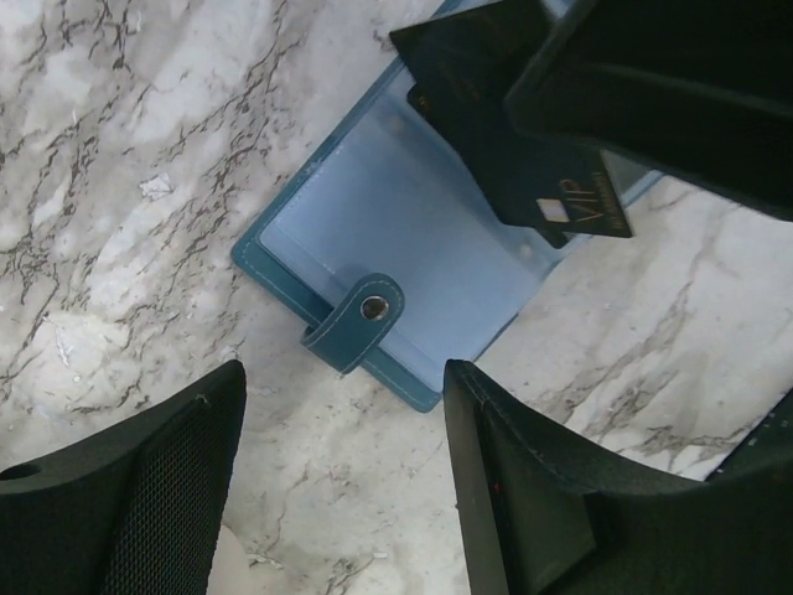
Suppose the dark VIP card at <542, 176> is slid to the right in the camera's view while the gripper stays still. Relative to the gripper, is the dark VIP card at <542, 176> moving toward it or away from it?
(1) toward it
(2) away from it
(2) away from it
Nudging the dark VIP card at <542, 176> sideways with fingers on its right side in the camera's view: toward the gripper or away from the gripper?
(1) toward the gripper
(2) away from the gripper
(1) toward the gripper
